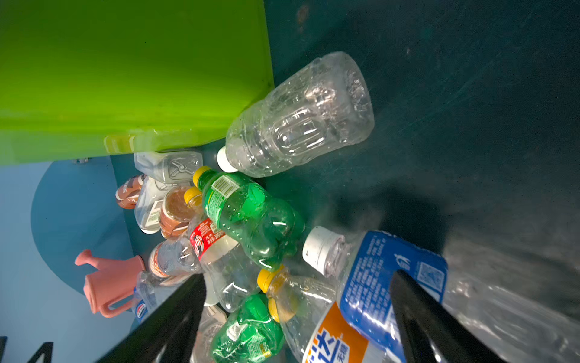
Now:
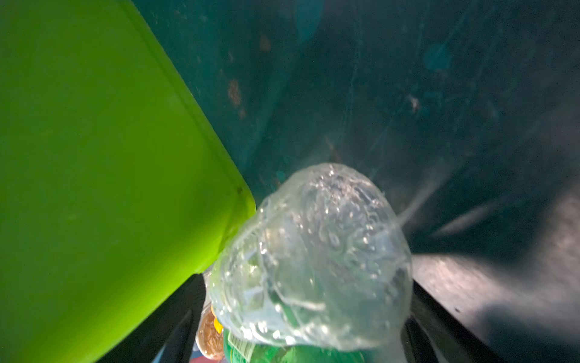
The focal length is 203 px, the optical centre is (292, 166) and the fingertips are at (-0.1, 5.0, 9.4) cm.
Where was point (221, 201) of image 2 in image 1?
[256, 83]
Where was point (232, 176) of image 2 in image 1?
[268, 72]
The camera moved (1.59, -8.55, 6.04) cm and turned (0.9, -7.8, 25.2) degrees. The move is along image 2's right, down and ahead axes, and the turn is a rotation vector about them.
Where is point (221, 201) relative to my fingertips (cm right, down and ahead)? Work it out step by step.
In image 1: (256, 83)
Lens distortion: small, but non-square pixels can throw off triangulation
Depth ≈ 15.5 cm
Right of the camera ≈ -5.4 cm
Down from the camera ≈ 2.5 cm
Offset = (right, down, depth) − fingertips = (-5.4, 2.5, 15.5) − (-0.1, 5.0, 9.4) = (-5.3, -2.5, 6.1) cm
Would the fingertips close on that exact spot? no
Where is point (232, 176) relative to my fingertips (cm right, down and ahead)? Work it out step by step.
In image 1: (268, 72)
Lens distortion: small, but non-square pixels can throw off triangulation
Depth ≈ 16.7 cm
Right of the camera = (x − centre x) × depth / focal length = (232 − 292) × 16.7 / 203 = -4.9 cm
Down from the camera = (y − centre y) × depth / focal length = (176 − 166) × 16.7 / 203 = 0.8 cm
Offset = (right, down, depth) − fingertips = (-4.9, 0.8, 16.7) − (-0.1, 5.0, 9.4) = (-4.8, -4.2, 7.3) cm
Would the fingertips close on that exact spot? no
